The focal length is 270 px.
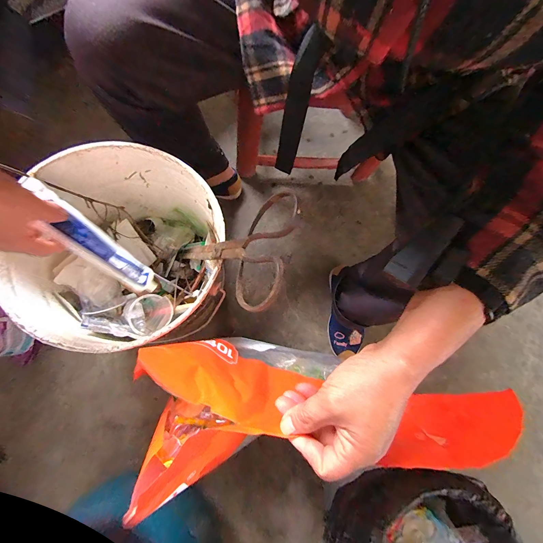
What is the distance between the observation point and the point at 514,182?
21.8cm

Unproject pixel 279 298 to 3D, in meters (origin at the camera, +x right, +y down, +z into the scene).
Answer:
(0.022, 0.073, 0.713)

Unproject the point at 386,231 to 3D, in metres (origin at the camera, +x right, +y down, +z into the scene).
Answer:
(0.341, -0.120, 0.789)

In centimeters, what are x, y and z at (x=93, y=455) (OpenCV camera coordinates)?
(-37.7, 39.1, 56.7)

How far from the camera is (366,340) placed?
2.232ft

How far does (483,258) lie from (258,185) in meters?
0.648

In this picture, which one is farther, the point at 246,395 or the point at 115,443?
the point at 115,443

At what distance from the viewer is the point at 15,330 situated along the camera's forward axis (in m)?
0.548

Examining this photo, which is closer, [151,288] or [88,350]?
[88,350]

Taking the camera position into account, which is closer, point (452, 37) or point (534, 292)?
point (452, 37)

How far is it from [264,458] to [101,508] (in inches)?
13.09

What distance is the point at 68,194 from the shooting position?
0.413 metres

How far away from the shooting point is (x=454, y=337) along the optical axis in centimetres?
21.4

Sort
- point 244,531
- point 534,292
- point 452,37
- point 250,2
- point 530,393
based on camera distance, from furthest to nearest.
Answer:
point 530,393 → point 244,531 → point 250,2 → point 534,292 → point 452,37

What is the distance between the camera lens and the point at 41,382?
58.8 cm

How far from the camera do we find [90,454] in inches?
22.30

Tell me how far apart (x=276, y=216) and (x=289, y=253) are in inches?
4.52

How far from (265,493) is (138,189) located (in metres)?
0.697

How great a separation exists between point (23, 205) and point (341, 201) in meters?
0.725

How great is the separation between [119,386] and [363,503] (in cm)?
54.3

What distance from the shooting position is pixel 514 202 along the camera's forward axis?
0.212 metres

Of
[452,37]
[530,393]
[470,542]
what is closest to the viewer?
[452,37]

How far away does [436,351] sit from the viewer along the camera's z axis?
21.3 centimetres
